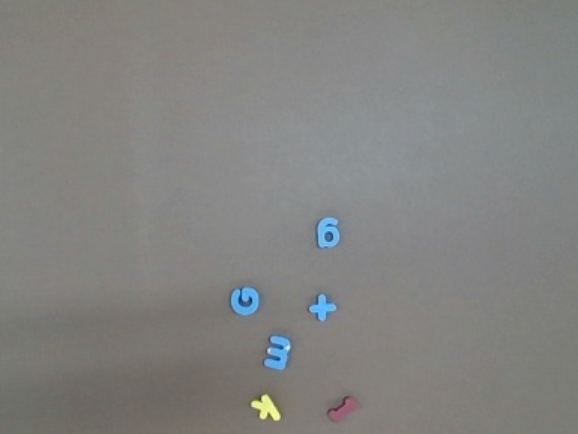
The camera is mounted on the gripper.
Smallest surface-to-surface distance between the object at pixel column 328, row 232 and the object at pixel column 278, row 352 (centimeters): 10.9
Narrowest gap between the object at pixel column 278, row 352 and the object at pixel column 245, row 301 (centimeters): 3.6
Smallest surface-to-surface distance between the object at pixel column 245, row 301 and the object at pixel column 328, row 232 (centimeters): 8.6
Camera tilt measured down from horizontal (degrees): 87
